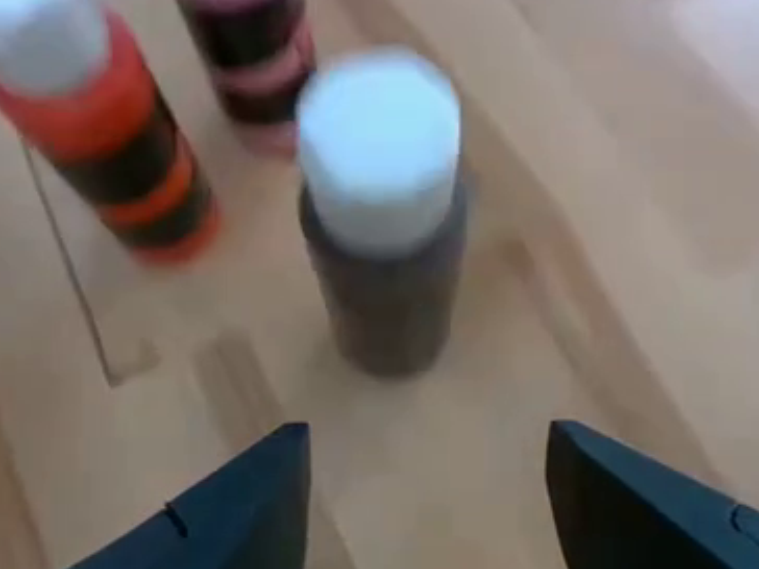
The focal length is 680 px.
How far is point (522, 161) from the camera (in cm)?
21.7
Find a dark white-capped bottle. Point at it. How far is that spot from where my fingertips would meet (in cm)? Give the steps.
Where the fingertips would meet: at (445, 455), depth ≈ 10.9 cm
Dark white-capped bottle: at (384, 211), depth ≈ 10.8 cm
Forward = object depth − fingertip depth = 10.8 − 10.9 = -0.1 cm
Right of the fingertips ≈ -1.0 cm
Down from the fingertips ≈ -3.9 cm
Distance = √(forward² + right² + down²) = √((-0.1)² + (-1.0)² + (-3.9)²) = 4.0 cm
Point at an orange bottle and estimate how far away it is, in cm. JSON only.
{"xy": [103, 105], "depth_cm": 14.4}
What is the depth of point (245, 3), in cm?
16.3
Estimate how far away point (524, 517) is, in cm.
18.3
